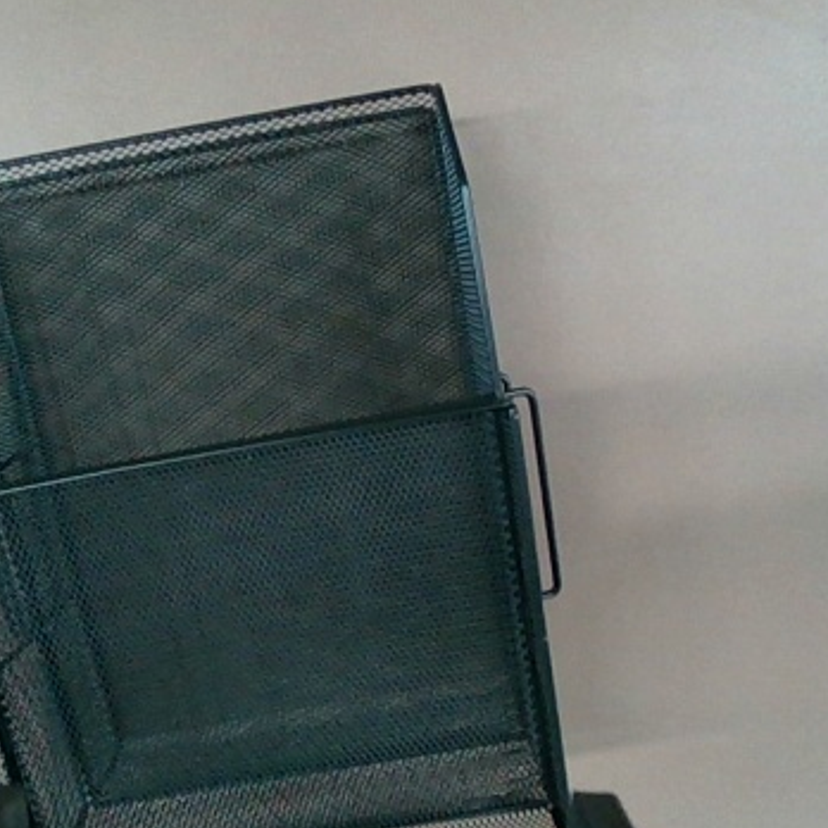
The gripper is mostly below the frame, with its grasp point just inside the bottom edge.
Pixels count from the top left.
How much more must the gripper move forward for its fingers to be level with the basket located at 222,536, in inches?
14.1 in

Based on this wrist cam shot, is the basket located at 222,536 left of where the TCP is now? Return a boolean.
True

